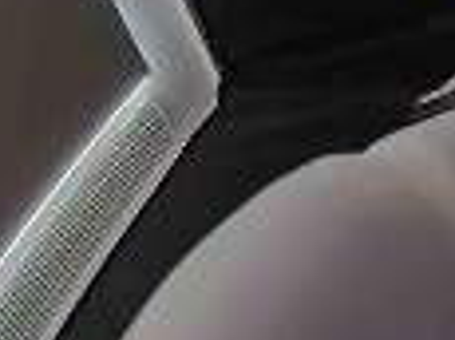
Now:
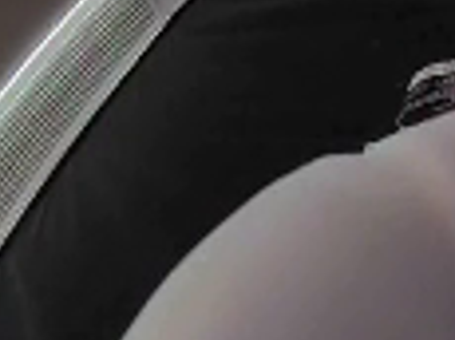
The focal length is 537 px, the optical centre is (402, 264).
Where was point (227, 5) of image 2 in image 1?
[242, 125]
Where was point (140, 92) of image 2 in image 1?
[162, 219]
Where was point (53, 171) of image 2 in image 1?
[80, 301]
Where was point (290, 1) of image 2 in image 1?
[305, 118]
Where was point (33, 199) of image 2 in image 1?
[62, 329]
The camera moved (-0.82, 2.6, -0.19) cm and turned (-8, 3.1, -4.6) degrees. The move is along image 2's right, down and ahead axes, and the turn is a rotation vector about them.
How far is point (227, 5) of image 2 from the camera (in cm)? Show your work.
Match in image 1: (242, 125)
Lens distortion: too large to triangulate
Depth ≈ 142.7 cm
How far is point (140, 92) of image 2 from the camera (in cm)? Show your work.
Match in image 1: (162, 219)
Lens distortion: too large to triangulate
Depth ≈ 135.3 cm
